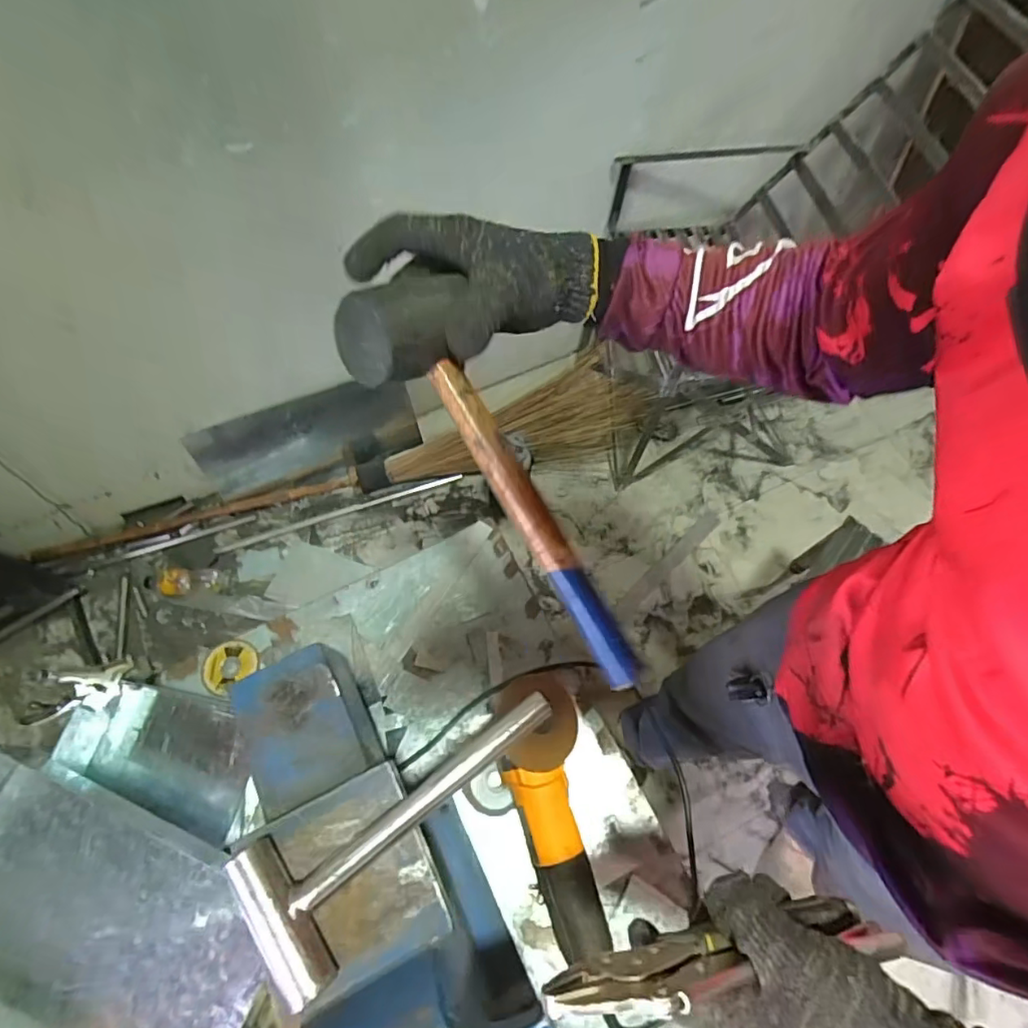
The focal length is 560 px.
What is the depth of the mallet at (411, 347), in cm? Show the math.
Opposite edges: (424, 269), (613, 689)
Actual size parallel to the image plane ≈ 31.2 cm
Apparent size = √((613 − 424)² + (689 − 269)²) = 461 px
Depth = focal length × actual size ÷ apparent size = 560 × 31.2 ÷ 461 = 37.9 cm
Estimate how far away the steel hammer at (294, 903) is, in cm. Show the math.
Opposite edges: (541, 693), (285, 1006)
Actual size parallel to the image plane ≈ 35.3 cm
Apparent size = √((541 − 285)² + (1006 − 693)²) = 404 px
Depth = focal length × actual size ÷ apparent size = 560 × 35.3 ÷ 404 = 48.9 cm
